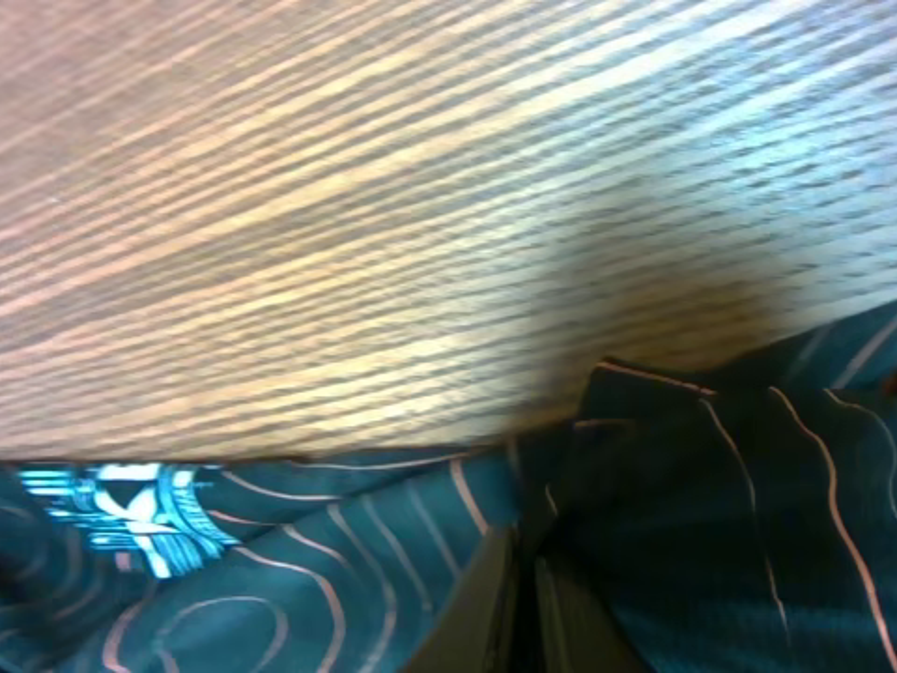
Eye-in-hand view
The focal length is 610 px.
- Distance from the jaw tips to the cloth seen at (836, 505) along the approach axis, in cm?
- The cloth seen at (836, 505): 1.4 centimetres.
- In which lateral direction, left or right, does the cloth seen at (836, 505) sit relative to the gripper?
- Right, that's it.
